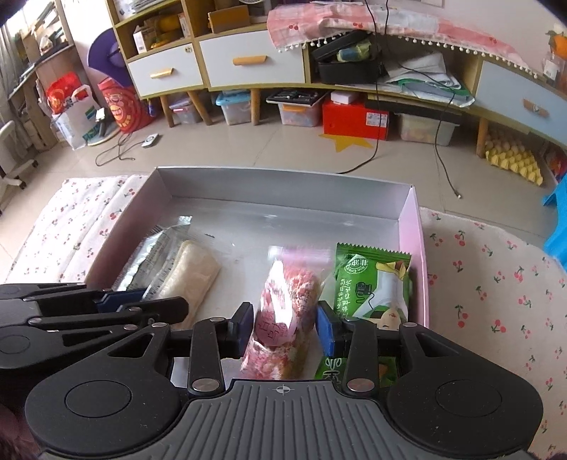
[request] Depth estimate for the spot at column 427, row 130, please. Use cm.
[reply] The camera is 72.1 centimetres from the spot at column 427, row 130.
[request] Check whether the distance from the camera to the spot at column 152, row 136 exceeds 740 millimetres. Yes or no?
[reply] yes
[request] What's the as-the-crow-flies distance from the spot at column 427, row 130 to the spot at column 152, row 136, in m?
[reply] Around 1.101 metres.
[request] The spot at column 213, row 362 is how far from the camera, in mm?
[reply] Somewhere near 66 millimetres.
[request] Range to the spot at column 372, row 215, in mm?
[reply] I'd estimate 219 millimetres.
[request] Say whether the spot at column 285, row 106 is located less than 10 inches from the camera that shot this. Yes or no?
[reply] no
